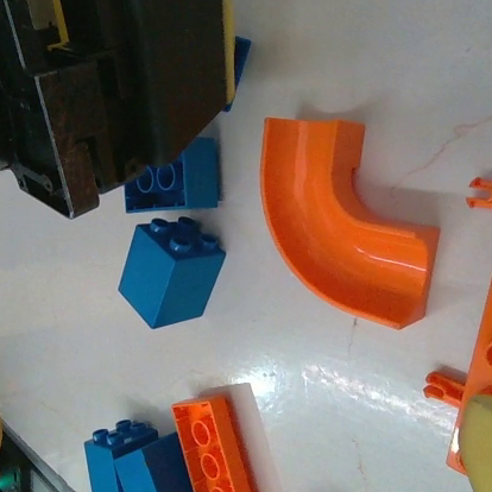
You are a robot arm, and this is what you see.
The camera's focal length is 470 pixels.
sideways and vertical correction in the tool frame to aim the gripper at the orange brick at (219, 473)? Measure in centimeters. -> 0.4 cm to the left / 12.2 cm down.
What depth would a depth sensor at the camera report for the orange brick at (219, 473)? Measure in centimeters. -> About 22.0 cm.
